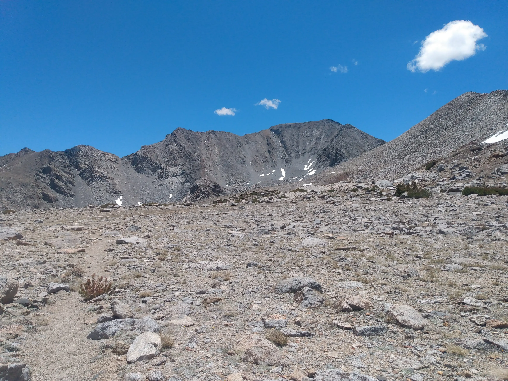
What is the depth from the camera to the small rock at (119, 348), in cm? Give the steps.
Edge pixels: (112, 347), (129, 347)
True size across the view ≈ 28.5 cm
Size in pixels = 129 − 112 = 17 px
Focal length ≈ 290 px
Distance = focal length × true size ÷ size in pixels = 290 × 28.5 ÷ 17 = 486.2 cm
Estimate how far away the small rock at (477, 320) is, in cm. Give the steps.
Edge pixels: (467, 317), (485, 317)
True size across the view ≈ 32.9 cm
Size in pixels = 485 − 467 = 18 px
Distance = focal length × true size ÷ size in pixels = 290 × 32.9 ÷ 18 = 530.1 cm
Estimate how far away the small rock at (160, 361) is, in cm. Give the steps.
Edge pixels: (151, 364), (167, 358)
True size across the view ≈ 27.1 cm
Size in pixels = √((167 − 151)² + (364 − 358)²) = 17 px
Distance = focal length × true size ÷ size in pixels = 290 × 27.1 ÷ 17 = 462.3 cm
